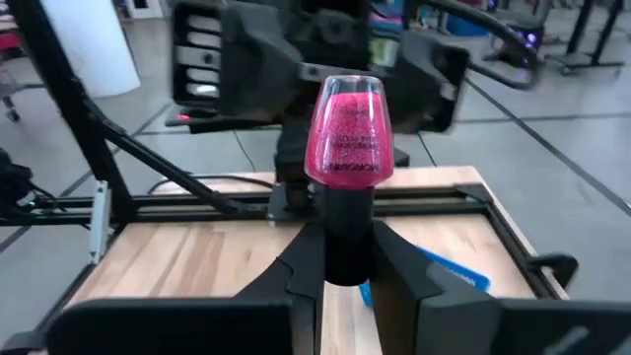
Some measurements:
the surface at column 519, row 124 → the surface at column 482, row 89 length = 95 cm
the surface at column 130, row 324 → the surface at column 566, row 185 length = 264 cm
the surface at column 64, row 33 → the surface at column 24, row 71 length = 177 cm
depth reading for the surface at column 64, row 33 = 328 cm
